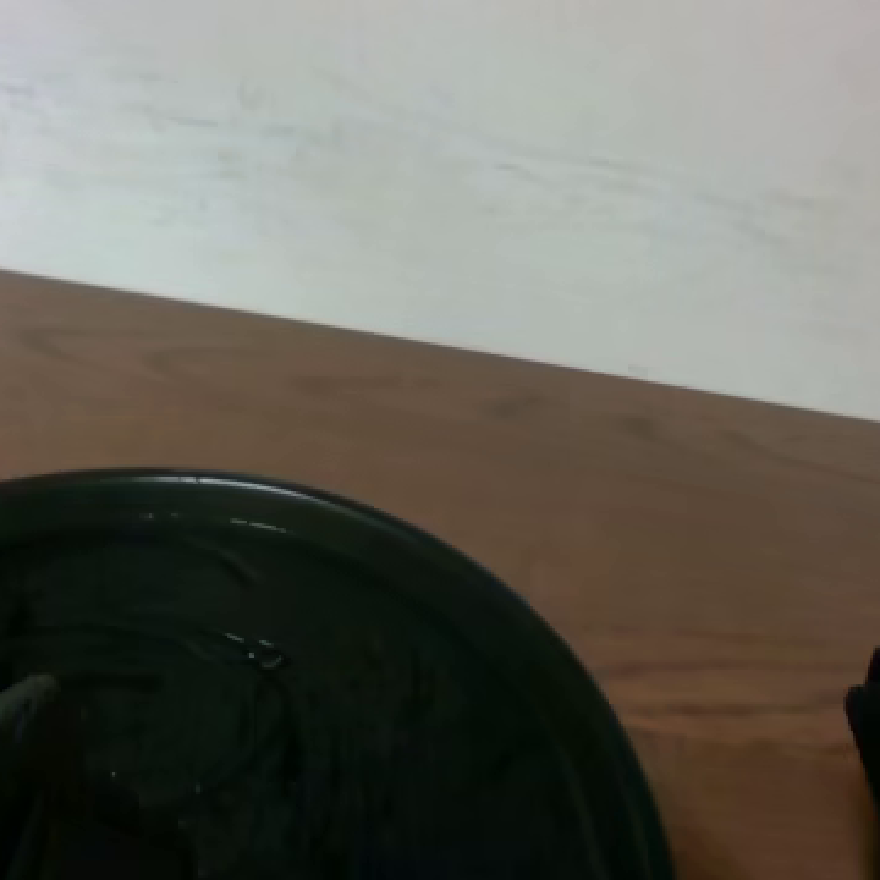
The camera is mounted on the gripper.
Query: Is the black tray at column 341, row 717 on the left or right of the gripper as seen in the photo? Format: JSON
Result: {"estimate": "left"}
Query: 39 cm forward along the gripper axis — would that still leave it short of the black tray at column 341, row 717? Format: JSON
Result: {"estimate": false}
